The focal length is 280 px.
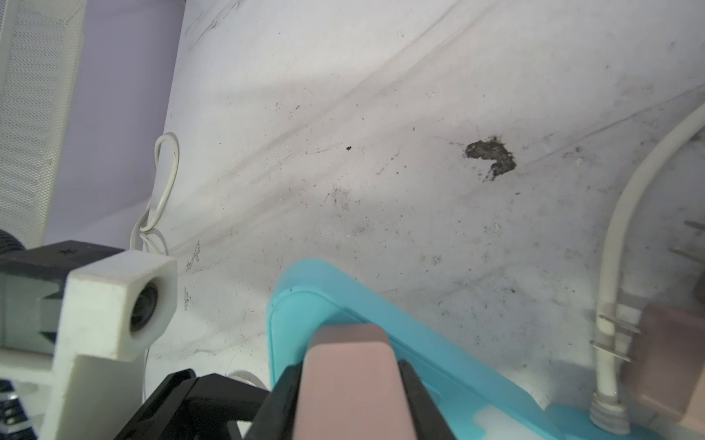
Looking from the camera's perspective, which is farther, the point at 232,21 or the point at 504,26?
the point at 232,21

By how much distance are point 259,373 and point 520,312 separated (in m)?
0.244

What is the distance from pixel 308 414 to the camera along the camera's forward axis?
0.062m

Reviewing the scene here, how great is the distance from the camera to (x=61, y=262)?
0.306ft

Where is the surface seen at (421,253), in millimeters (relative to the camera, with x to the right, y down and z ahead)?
(50, 23, 203)

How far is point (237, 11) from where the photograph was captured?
1.260 feet

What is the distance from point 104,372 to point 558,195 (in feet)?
0.761

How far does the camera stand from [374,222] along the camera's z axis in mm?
227

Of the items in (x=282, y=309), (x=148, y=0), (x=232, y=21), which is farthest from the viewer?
(x=148, y=0)

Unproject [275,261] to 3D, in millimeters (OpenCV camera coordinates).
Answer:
(-81, 40, 287)

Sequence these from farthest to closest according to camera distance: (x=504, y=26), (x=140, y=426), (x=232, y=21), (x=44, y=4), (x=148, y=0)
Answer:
(x=148, y=0)
(x=232, y=21)
(x=44, y=4)
(x=504, y=26)
(x=140, y=426)

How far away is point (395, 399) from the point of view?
0.214 feet

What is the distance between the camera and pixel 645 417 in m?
0.137

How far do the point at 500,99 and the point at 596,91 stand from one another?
0.048m

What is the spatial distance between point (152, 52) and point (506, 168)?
60.1cm

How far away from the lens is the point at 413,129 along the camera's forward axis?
218 mm

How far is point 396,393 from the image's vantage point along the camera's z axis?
6.7 centimetres

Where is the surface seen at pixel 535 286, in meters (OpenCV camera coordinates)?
(0.106, 0.036, 0.165)

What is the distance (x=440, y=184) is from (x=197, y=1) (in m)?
0.524

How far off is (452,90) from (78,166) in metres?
0.556

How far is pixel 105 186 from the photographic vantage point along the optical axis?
1.508 feet

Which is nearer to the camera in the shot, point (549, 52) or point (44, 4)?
point (549, 52)
